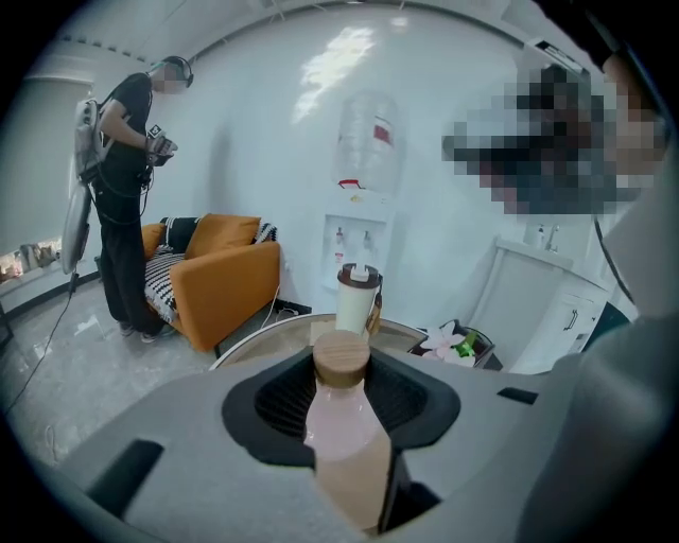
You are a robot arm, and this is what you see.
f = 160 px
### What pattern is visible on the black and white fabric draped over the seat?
The fabric has a pattern of black and white stripes.

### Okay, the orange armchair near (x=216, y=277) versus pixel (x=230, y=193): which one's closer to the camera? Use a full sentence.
Comparing the orange armchair near (x=216, y=277) with pixel (x=230, y=193), the nearer to the camera is the orange armchair near (x=216, y=277).

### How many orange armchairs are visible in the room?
There is one orange armchair visible.

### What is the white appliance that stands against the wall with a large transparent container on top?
A water dispenser.

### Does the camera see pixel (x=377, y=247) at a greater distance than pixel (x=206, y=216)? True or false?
false

